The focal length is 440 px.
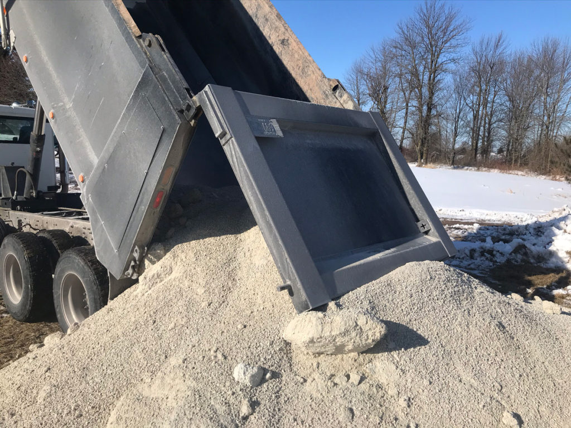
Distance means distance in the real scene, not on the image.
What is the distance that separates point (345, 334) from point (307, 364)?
0.28 metres

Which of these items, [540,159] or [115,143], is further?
[540,159]

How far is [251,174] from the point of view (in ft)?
8.61

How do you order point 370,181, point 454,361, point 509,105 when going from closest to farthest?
point 454,361 < point 370,181 < point 509,105

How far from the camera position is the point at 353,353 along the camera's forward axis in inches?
94.0

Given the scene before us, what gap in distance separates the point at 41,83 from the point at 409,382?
3889 mm

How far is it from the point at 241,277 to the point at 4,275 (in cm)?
318

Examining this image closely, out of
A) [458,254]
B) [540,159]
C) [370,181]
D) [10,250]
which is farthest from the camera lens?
[540,159]

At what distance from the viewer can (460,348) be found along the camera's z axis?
2475 millimetres

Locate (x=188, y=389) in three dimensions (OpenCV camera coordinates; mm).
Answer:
(-496, 898, 2242)

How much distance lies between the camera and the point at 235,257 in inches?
127

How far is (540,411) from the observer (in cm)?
221

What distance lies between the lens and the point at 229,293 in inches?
115

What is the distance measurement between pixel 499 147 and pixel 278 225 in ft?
132

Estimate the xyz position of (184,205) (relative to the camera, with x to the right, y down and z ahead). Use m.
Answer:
(-0.91, -0.07, 3.94)

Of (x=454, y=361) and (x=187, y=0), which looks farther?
(x=187, y=0)

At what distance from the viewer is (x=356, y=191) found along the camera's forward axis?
3455 millimetres

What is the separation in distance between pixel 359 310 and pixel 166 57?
6.85 ft

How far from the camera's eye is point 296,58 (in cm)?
430

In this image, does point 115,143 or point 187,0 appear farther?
point 187,0

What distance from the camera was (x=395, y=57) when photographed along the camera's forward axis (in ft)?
118

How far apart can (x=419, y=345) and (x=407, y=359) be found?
0.14m

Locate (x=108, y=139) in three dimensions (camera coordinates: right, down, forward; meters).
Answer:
(-1.34, -0.56, 3.31)
